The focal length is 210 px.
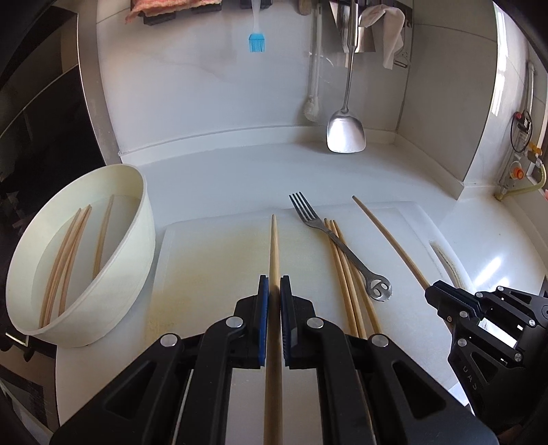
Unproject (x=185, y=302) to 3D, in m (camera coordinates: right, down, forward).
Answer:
(-0.087, 0.072, 0.184)

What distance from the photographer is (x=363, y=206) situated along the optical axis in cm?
28.5

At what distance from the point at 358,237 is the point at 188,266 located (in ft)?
0.666

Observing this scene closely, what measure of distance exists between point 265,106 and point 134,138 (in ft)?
1.026

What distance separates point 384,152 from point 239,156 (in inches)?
14.04

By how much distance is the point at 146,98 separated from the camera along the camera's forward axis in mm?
323

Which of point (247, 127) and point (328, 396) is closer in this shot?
point (328, 396)

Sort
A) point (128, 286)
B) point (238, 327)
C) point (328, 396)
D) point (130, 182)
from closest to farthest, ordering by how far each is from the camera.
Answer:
1. point (328, 396)
2. point (238, 327)
3. point (128, 286)
4. point (130, 182)

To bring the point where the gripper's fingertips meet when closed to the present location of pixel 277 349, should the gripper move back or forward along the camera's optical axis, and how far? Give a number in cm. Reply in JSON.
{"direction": "back", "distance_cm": 4.7}

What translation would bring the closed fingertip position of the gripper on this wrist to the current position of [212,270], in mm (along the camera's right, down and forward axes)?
(-65, 9, 81)

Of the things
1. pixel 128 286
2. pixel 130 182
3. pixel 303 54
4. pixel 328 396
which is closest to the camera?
pixel 328 396

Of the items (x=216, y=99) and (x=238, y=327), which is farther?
(x=216, y=99)

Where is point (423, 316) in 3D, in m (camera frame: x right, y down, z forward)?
(0.159, 0.093, 0.166)

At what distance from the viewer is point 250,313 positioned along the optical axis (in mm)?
84

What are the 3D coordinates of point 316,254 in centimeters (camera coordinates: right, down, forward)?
(4.6, 2.8, 22.6)

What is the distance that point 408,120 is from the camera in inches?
17.26

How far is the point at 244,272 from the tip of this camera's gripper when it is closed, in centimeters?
8.6

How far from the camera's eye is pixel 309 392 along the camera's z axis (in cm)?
12.8

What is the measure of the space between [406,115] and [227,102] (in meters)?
0.477

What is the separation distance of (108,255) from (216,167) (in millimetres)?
252

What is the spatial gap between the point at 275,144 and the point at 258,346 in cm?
45.2

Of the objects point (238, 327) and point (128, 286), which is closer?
point (238, 327)

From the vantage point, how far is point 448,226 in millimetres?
276

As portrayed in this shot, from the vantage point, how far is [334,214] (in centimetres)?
27.3

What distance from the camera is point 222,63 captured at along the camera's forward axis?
1.043 feet

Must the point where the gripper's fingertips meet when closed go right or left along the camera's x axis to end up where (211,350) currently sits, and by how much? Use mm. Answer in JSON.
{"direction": "left", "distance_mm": 20}

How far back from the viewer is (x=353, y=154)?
433 mm
